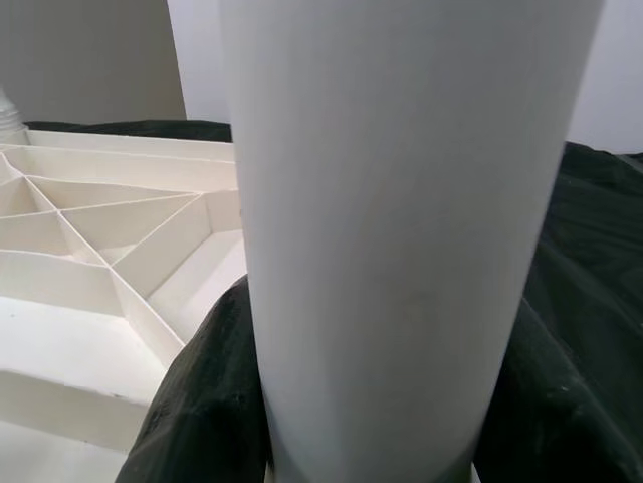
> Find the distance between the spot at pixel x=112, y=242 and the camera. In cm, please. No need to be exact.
~29 centimetres.
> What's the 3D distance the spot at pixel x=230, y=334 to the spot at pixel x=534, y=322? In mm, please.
~49 millimetres.
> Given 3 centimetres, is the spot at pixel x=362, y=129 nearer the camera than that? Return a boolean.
False
